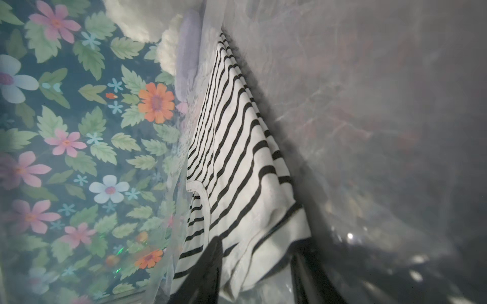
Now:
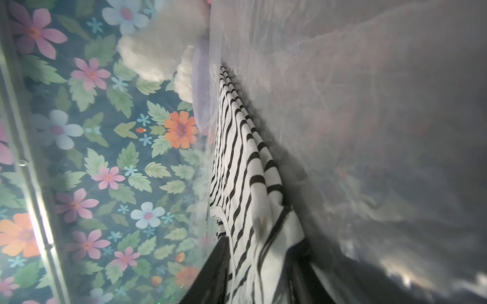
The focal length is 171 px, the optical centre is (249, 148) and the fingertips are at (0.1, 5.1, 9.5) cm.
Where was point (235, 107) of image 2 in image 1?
[233, 73]
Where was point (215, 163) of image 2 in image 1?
[199, 136]
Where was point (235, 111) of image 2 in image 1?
[233, 77]
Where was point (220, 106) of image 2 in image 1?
[213, 75]
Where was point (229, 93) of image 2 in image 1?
[228, 59]
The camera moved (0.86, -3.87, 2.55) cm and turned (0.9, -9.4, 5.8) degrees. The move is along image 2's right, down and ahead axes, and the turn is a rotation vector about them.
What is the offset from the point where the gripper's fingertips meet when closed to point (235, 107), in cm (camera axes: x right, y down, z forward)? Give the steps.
In image 1: (233, 73)
Lens distortion: small, but non-square pixels can throw off triangulation
Depth by eye ≈ 13.7 cm
Right of the camera ≈ -1.2 cm
Down from the camera ≈ -3.1 cm
From the fingertips = (right, down, depth) - fingertips = (-1.2, -3.1, 13.7) - (0.1, 5.1, 9.5) = (-1.3, -8.2, 4.2) cm
Is that point where the fingertips would close? no
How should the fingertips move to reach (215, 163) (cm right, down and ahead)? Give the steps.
In image 1: (199, 136)
Lens distortion: small, but non-square pixels can throw off triangulation
Depth by eye ≈ 20.8 cm
Right of the camera = (x - centre x) × depth / focal length = (215 - 249) × 20.8 / 171 = -4.1 cm
Down from the camera = (y - centre y) × depth / focal length = (163 - 148) × 20.8 / 171 = 1.8 cm
From the fingertips = (right, down, depth) - fingertips = (-4.1, 1.8, 20.8) - (0.1, 5.1, 9.5) = (-4.2, -3.3, 11.3) cm
Is that point where the fingertips would close? no
